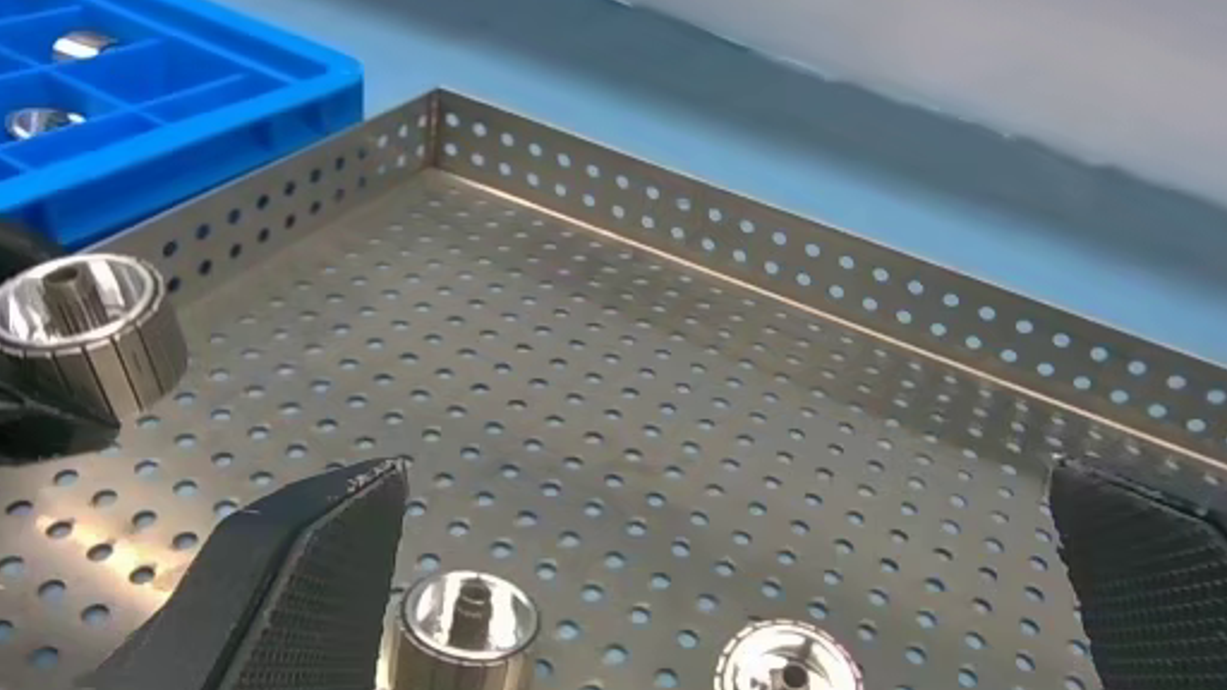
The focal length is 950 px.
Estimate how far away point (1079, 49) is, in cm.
58.1
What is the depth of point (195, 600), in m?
0.07
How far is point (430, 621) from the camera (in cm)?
23.1
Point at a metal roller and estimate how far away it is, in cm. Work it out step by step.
Pixel: (87, 322)
Endpoints: (34, 267), (161, 394)
Apparent size = sqrt((161 - 34)^2 + (394 - 267)^2) = 180 px
True size: about 3.7 cm
Depth = focal length * true size / apparent size = 950 * 3.7 / 180 = 19.5 cm
